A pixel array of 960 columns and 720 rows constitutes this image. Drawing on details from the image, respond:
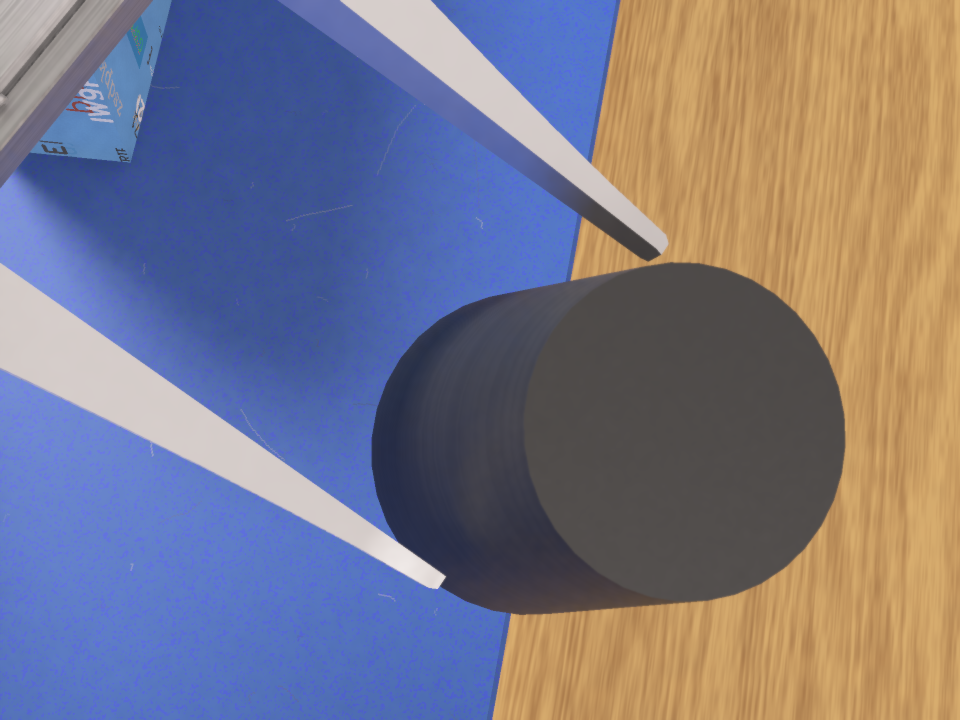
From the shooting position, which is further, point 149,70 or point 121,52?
point 149,70

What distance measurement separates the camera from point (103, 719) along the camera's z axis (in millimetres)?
455

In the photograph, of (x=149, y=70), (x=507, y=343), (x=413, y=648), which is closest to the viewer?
(x=507, y=343)

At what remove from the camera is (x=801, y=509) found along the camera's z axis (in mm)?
219

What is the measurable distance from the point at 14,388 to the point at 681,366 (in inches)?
14.32

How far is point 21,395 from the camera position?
0.505 metres

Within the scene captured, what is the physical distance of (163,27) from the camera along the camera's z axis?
577mm

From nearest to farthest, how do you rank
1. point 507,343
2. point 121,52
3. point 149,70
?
point 507,343 < point 121,52 < point 149,70

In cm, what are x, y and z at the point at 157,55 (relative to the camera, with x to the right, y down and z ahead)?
(-14.6, -13.7, 57.3)

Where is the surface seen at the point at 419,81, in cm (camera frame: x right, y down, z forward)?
(-1.3, -5.9, 27.1)

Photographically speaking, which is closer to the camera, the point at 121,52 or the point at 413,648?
the point at 413,648

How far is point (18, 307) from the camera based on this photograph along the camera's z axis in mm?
239

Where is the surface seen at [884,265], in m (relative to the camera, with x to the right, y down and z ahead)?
(0.517, -0.121, 1.622)

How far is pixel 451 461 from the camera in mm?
251

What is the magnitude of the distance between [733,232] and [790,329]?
1450 mm

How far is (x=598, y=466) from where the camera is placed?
21.2cm

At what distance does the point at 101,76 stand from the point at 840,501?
1.177 metres

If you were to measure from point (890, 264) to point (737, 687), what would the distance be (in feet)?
1.916

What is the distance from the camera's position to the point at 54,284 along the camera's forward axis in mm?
526

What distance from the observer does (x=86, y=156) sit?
549 mm

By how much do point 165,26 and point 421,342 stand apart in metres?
0.332

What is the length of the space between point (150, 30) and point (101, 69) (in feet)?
0.214
